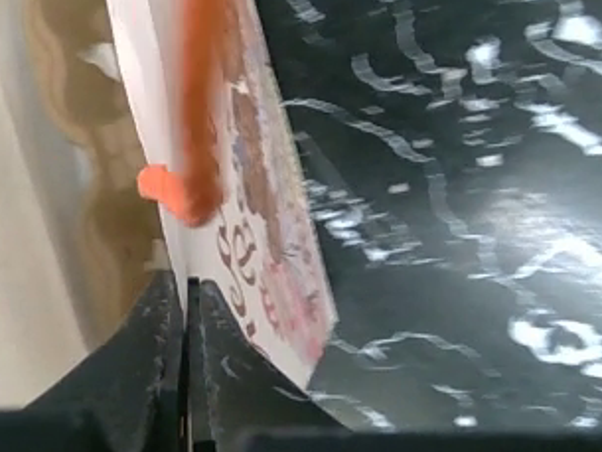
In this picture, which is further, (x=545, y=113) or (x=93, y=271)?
(x=545, y=113)

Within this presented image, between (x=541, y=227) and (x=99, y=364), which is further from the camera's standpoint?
(x=541, y=227)

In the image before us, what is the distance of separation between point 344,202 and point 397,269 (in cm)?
4.6

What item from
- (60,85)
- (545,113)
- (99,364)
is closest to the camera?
(99,364)

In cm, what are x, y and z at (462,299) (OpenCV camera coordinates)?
(8.4, 3.8, 42.0)

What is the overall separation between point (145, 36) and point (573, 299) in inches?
13.13

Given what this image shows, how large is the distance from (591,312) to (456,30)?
162 millimetres

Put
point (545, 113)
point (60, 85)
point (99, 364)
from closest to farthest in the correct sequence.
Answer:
point (99, 364) < point (60, 85) < point (545, 113)

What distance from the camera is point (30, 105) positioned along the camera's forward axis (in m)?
0.337

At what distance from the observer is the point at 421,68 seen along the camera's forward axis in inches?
16.59

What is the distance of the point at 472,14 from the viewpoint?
419 millimetres

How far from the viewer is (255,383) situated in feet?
0.299

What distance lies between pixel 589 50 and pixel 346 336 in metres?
0.195

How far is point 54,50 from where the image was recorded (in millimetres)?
346

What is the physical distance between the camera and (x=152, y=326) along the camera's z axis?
0.110 metres

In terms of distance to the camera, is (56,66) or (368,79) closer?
(56,66)

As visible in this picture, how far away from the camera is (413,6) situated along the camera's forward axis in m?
0.422

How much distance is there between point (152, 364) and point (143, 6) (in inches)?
2.68

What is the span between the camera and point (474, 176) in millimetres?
419

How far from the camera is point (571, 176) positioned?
1.359 feet

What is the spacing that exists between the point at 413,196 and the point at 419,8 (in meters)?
0.101

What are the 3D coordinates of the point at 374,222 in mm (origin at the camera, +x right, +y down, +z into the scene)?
(38, -2, 424)

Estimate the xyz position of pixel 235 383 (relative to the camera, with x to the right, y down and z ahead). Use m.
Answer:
(-0.008, 0.018, 0.090)
